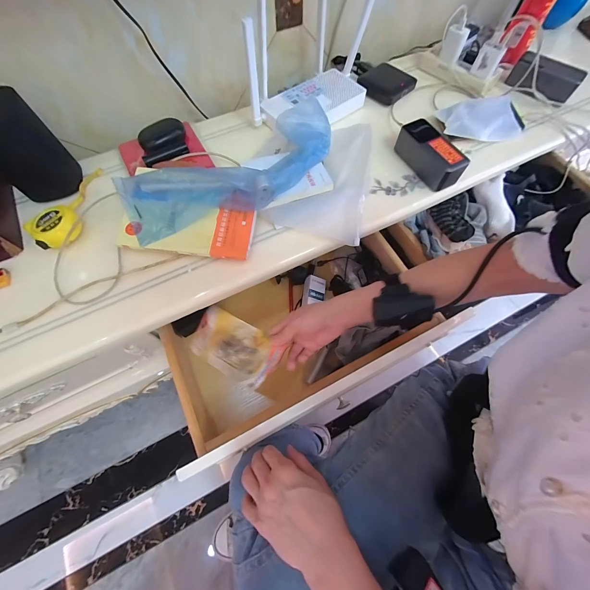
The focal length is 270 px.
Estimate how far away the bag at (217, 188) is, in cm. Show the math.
Edge pixels: (129, 218), (331, 133)
True size ≈ 35.6 cm
Apparent size = √((331 − 129)² + (218 − 133)²) = 219 px
Distance from the camera = focal length × true size / apparent size = 270 × 35.6 / 219 = 43.9 cm
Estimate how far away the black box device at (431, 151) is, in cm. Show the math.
Edge pixels: (400, 129), (457, 181)
True size ≈ 14.0 cm
Apparent size = √((457 − 400)² + (181 − 129)²) = 77 px
Distance from the camera = focal length × true size / apparent size = 270 × 14.0 / 77 = 49.1 cm
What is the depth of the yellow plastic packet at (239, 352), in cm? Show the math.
Edge pixels: (199, 326), (271, 368)
True size ≈ 13.4 cm
Apparent size = √((271 − 199)² + (368 − 326)²) = 83 px
Distance from the camera = focal length × true size / apparent size = 270 × 13.4 / 83 = 43.6 cm
